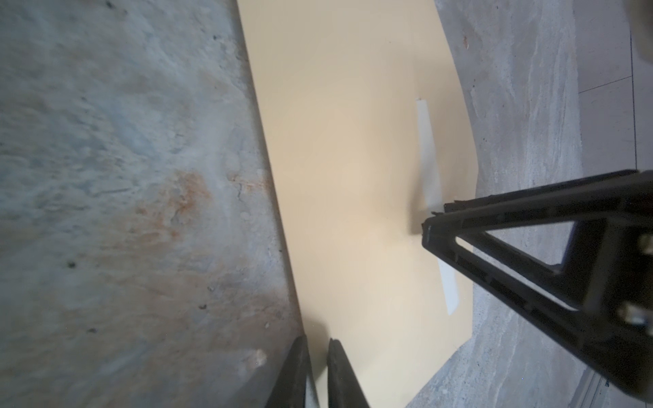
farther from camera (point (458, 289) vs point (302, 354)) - Point (458, 289)
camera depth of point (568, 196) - 7.8 cm
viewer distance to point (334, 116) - 10.5 cm
